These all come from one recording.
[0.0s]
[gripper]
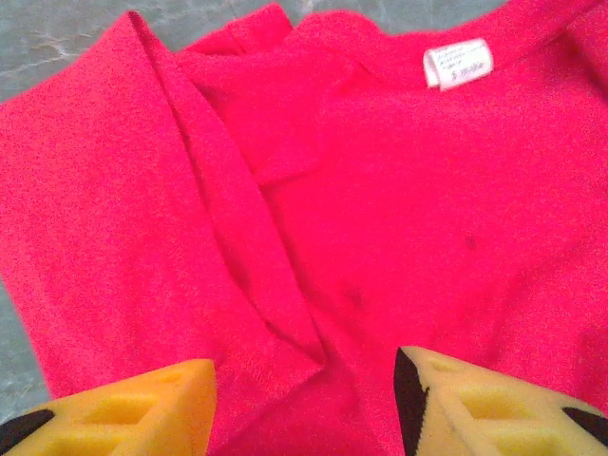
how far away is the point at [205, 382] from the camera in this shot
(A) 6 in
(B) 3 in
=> B
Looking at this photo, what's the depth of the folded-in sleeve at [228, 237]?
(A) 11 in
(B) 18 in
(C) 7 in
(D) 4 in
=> C
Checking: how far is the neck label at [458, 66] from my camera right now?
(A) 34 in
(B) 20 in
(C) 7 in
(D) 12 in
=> C
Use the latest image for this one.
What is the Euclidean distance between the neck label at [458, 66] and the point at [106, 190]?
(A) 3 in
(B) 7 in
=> B
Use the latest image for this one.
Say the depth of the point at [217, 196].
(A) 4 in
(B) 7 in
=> B
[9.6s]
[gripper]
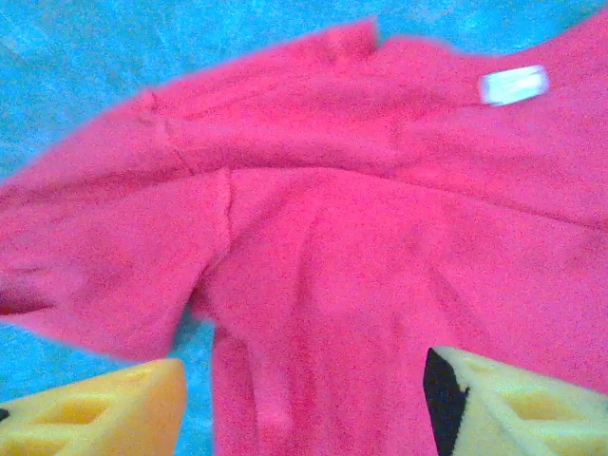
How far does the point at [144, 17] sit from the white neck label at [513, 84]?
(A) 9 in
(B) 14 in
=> A
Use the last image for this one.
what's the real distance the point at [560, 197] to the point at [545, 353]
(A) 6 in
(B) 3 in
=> B
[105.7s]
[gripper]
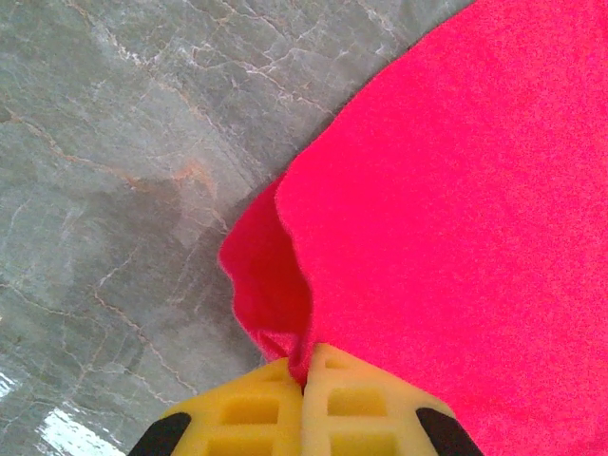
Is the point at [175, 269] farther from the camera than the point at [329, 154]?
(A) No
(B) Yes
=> A
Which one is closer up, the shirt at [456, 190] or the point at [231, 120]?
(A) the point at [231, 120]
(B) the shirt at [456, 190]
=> A
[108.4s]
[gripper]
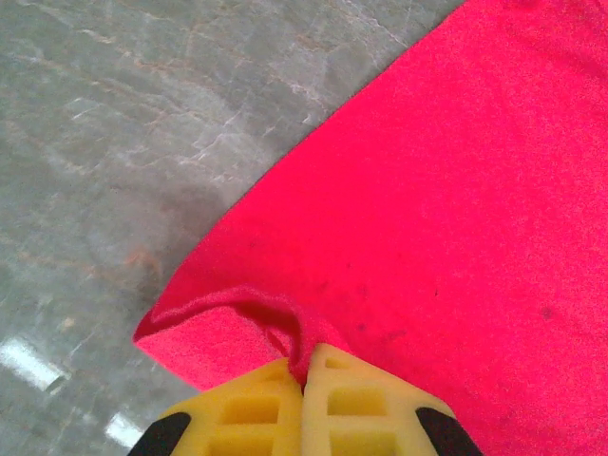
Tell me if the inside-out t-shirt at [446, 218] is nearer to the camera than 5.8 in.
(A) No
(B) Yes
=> A
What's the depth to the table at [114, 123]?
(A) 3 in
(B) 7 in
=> B
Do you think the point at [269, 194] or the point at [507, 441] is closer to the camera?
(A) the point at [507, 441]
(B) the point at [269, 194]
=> B
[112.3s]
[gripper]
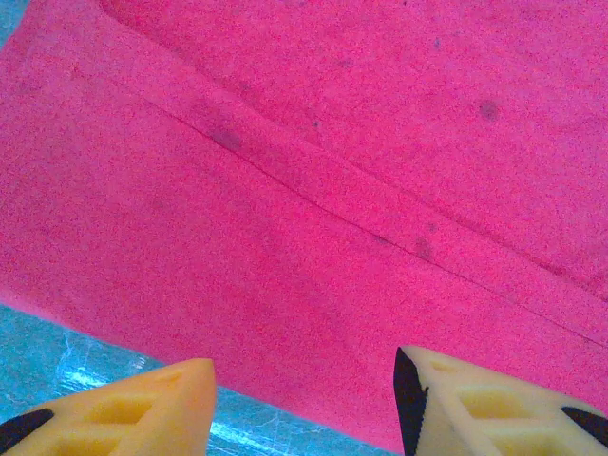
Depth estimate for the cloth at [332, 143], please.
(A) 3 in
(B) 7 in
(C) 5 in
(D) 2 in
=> B
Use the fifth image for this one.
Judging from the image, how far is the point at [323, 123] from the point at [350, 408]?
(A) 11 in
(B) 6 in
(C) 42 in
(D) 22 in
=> B
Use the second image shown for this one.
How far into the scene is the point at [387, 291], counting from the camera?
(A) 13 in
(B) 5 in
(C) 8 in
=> C
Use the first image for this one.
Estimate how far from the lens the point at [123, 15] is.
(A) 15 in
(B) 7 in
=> B
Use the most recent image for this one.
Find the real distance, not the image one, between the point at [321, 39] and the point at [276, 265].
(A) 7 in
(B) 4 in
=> B
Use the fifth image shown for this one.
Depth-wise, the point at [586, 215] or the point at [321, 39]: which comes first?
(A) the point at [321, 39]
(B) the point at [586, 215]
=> A
